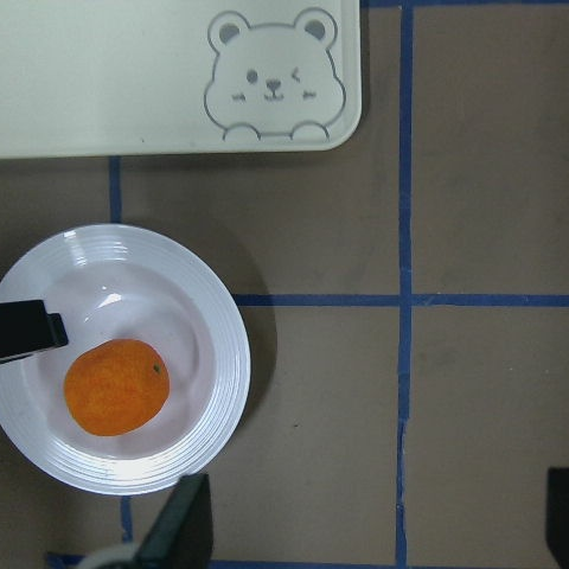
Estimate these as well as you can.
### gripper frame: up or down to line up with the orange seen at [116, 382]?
Down.

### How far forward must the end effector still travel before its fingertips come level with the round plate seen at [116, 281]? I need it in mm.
~303 mm.

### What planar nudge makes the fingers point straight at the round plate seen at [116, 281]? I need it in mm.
Left: 194 mm / up: 27 mm.

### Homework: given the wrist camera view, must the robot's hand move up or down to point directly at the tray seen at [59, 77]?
Up.

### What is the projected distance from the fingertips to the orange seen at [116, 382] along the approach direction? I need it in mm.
~251 mm.

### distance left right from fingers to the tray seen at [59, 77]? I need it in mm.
Left: 242 mm.

